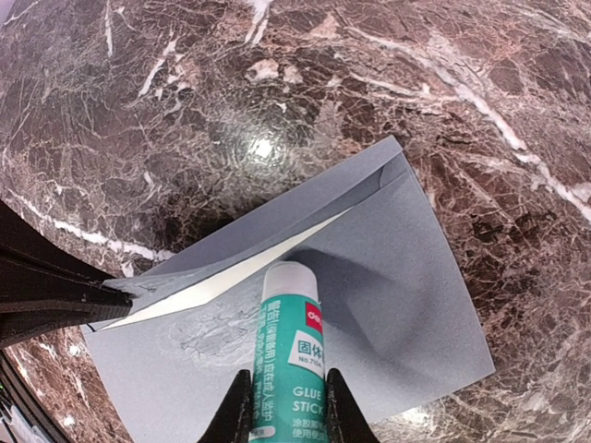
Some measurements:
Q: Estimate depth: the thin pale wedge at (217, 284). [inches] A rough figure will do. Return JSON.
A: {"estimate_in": 5}
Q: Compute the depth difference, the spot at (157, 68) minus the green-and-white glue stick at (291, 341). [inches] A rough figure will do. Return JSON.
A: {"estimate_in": 3}
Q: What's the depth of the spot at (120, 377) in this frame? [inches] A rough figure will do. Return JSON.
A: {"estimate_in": 7}
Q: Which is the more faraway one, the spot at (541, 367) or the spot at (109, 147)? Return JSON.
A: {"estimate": "spot at (109, 147)"}
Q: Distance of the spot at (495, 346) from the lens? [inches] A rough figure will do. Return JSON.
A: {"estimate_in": 4}
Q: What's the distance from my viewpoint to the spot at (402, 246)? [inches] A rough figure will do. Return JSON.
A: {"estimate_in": 5}
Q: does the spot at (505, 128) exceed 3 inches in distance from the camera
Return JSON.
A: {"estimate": true}
